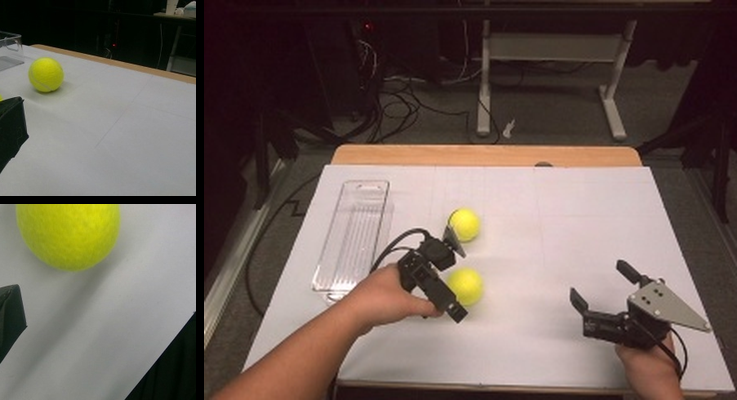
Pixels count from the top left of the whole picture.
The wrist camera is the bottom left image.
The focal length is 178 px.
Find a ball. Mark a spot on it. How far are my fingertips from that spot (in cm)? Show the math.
Where the fingertips would meet: at (112, 294), depth ~ 10.8 cm
Ball: at (68, 232), depth ~ 9.5 cm
Forward = object depth - fingertip depth = 9.5 - 10.8 = -1.3 cm
Right of the fingertips ~ -2.4 cm
Down from the fingertips ~ -3.3 cm
Distance = sqrt(forward**2 + right**2 + down**2) = sqrt((-1.3)**2 + (-2.4)**2 + (-3.3)**2) = 4.3 cm
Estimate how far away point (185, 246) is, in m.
0.188
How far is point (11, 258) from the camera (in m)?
0.143
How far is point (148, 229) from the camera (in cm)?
17.3
